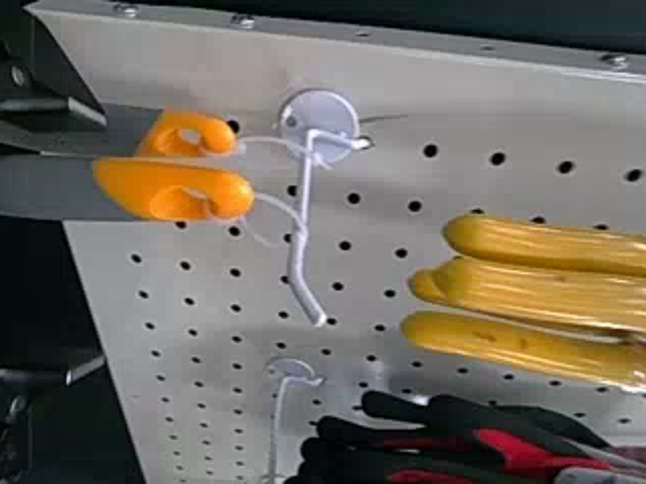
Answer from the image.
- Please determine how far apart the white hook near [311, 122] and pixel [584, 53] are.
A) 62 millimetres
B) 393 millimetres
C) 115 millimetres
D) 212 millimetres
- C
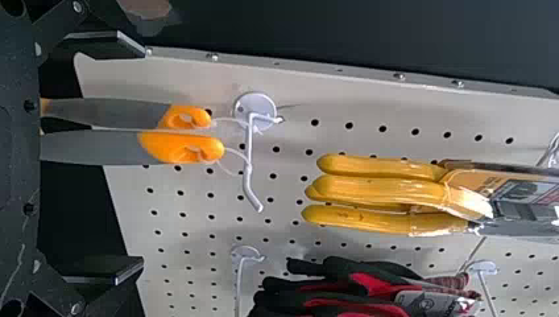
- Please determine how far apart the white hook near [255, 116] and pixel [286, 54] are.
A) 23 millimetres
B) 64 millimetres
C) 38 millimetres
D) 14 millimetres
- B
